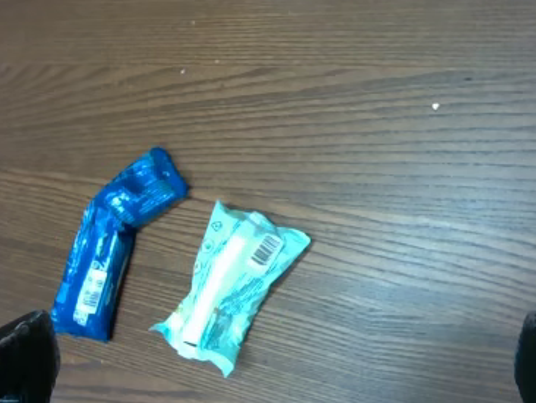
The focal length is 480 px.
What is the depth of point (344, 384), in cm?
35.1
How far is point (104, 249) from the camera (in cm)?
41.4
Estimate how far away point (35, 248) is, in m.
0.476
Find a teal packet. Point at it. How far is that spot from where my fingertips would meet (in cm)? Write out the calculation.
Where the fingertips would meet: at (283, 338), depth ≈ 9.5 cm
Teal packet: at (251, 248), depth ≈ 36.4 cm
Ahead = object depth − fingertip depth = 36.4 − 9.5 = 26.9 cm
Right of the fingertips ≈ -2.5 cm
Down from the fingertips ≈ 3.0 cm
Distance = √(ahead² + right² + down²) = √(26.9² + (-2.5)² + 3.0²) = 27.2 cm
